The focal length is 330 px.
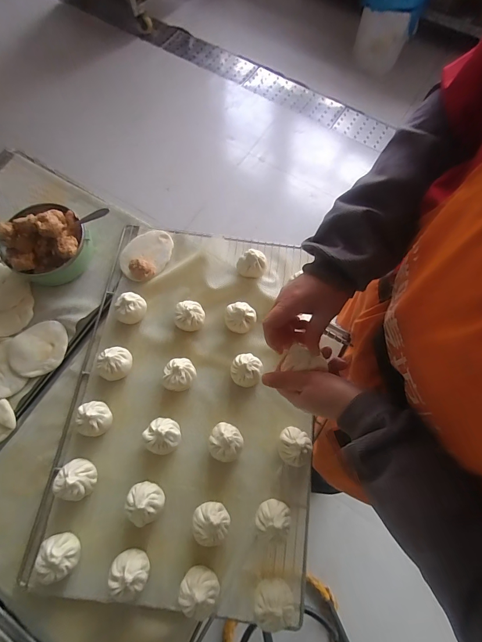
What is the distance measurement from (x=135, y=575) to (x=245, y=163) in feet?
5.835

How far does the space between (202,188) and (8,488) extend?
1.529 metres

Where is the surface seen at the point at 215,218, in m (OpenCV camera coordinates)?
(-0.128, -0.524, 1.653)

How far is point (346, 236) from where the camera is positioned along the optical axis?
363mm

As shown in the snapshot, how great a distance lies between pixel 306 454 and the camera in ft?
1.605

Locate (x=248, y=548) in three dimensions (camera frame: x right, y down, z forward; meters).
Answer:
(0.011, 0.328, 0.476)

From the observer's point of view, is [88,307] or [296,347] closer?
[296,347]

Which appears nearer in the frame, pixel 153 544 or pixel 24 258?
pixel 153 544

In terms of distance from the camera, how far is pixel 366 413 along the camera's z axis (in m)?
0.332

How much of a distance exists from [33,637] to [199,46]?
8.691 feet

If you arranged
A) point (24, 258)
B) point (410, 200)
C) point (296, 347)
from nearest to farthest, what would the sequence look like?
point (410, 200), point (296, 347), point (24, 258)

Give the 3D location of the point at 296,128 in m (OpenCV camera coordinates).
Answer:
(0.310, -1.072, 1.806)

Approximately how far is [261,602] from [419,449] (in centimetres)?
31.8

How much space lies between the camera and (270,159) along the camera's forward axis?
1760 millimetres

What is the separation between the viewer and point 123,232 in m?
0.651

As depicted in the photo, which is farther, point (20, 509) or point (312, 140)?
point (312, 140)

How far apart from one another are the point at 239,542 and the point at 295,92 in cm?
217.3

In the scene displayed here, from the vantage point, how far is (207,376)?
21.75 inches

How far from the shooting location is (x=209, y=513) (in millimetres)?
458

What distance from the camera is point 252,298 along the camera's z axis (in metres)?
0.603

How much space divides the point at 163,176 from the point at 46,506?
1.574 m

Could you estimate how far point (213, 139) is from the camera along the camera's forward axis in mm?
1766

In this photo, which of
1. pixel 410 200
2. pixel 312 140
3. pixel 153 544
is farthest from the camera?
pixel 312 140
